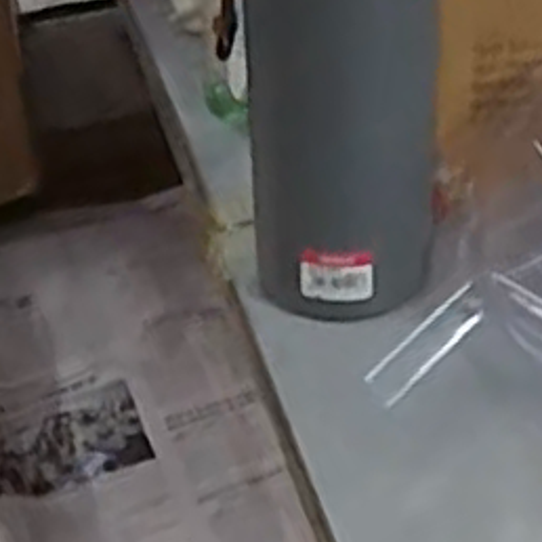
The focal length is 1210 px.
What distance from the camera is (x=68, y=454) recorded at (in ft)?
3.380

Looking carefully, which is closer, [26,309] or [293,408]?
[293,408]

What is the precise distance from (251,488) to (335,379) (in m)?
0.465

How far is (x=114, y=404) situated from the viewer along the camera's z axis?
3.529 feet

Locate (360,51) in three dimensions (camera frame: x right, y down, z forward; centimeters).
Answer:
(3.6, -9.0, 49.1)

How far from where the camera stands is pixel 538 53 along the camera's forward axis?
59.5 cm

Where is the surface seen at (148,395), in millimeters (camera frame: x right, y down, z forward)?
(-105, 107, 1082)

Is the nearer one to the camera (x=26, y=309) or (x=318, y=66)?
(x=318, y=66)

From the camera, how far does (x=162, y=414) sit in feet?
3.502

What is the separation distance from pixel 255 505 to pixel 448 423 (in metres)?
0.481

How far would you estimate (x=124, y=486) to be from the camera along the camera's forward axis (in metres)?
1.000

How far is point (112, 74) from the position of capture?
4.495ft

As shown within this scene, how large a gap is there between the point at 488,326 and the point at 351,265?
0.068 m

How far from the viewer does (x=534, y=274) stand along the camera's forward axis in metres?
0.527

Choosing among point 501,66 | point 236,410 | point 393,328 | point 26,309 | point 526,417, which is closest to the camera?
point 526,417

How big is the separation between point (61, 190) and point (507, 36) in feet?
2.579

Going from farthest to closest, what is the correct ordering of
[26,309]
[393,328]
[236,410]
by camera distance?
[26,309] → [236,410] → [393,328]

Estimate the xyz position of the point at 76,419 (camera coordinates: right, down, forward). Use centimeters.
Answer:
(-16.2, 12.3, 106.2)

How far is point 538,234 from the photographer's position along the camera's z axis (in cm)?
54.0

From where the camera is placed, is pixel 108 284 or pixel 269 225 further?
pixel 108 284

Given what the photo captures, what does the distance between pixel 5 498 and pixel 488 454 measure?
1.939ft

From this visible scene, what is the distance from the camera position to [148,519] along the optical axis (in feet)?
3.157

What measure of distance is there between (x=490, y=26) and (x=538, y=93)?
45mm
